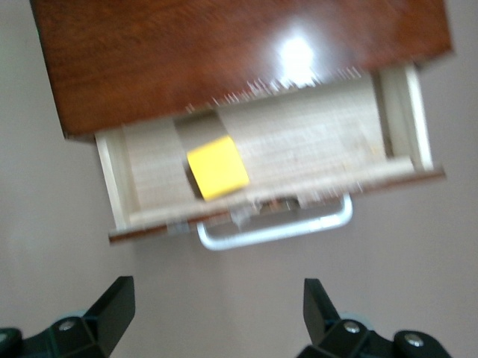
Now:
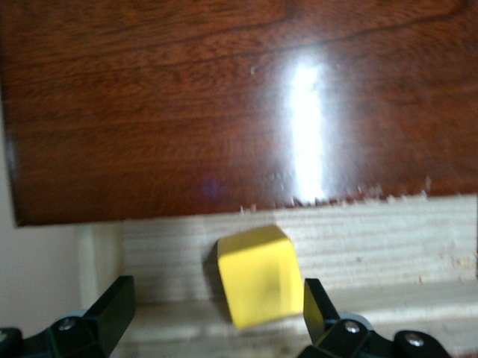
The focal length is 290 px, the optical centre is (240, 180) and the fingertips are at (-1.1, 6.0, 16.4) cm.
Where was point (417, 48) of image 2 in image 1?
out of view
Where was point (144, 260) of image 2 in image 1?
[147, 178]
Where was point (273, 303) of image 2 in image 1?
[227, 178]
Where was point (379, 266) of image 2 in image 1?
[312, 162]
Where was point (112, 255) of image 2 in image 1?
[125, 174]
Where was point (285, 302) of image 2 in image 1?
[235, 177]
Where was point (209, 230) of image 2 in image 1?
[186, 148]
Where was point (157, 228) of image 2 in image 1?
[151, 153]
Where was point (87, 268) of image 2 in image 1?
[108, 174]
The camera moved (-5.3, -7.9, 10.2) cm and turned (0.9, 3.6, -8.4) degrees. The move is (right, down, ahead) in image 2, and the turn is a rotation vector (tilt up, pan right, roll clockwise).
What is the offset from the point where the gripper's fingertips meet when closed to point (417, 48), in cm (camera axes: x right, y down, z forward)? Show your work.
Match in image 1: out of view, so can't triangulate
Depth ~ 14.5 cm
Right of the camera ~ 9.0 cm
Down from the camera ~ -6.7 cm
From the fingertips = (right, down, depth) - fingertips = (9.0, -6.7, 14.5) - (-1.1, 6.0, 16.4) = (10.1, -12.7, -1.9) cm
Between the fingers? no
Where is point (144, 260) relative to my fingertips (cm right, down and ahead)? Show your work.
Match in image 1: (147, 178)
Lens distortion: small
Corrected for the turn = (147, 178) rotated by (-0.9, -3.6, 8.4) degrees = (128, 167)
Shift in y = 167 - 260 = -93 px
Pixels from centre = 167 - 180 = -13 px
Depth = (focal length * move down - pixels from centre * move ahead) / shift = (290 * (-7.9) - (-13) * 10.2) / (-93) = (-2291 - (-132.6)) / (-93) = -2158.4 / (-93) = 23.2 cm
Right of the camera ~ -7.8 cm
Down from the camera ~ 6.5 cm
From the fingertips = (right, down, depth) - fingertips = (-7.8, 6.5, 23.2) - (-1.1, 6.0, 16.4) = (-6.7, 0.5, 6.8) cm
Between the fingers? no
